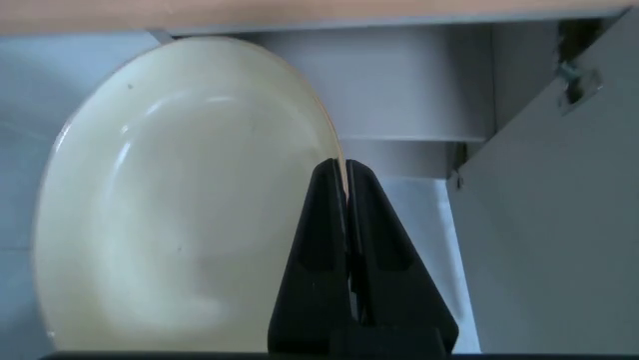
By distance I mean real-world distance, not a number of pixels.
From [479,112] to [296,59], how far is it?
324 mm

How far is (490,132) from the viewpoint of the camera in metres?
0.516

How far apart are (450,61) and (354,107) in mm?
174

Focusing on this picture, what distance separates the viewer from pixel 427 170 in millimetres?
849

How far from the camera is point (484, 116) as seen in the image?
1.702ft

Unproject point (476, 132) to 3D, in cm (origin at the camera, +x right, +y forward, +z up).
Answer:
(25.4, 52.2, 7.4)

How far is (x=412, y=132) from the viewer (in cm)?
55.2

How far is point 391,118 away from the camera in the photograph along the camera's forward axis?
562 mm

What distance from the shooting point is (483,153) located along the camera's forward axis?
0.534 metres

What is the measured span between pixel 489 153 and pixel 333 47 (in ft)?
1.039

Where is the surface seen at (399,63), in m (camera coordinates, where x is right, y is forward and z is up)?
(0.141, 0.564, 0.199)

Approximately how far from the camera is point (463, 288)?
88.6cm

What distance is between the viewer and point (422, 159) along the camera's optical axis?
853 mm

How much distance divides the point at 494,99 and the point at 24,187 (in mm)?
866

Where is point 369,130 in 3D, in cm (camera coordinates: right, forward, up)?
(9.0, 56.5, 8.4)

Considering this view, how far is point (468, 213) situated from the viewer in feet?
2.106

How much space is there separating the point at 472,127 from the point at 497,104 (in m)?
0.048

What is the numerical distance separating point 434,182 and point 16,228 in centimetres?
96.9
